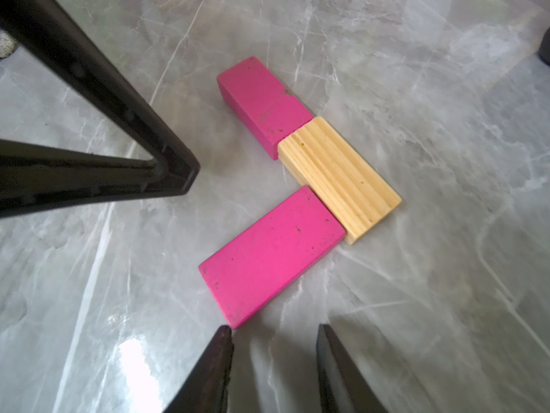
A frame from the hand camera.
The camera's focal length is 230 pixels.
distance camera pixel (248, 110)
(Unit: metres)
0.129 m.
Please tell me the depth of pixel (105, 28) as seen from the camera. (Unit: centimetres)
19.0 cm.
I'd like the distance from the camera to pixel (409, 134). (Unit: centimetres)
13.5 cm.
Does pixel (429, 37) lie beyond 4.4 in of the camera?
Yes.
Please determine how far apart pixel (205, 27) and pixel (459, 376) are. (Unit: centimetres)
25.1 cm.
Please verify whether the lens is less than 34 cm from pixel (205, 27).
Yes.
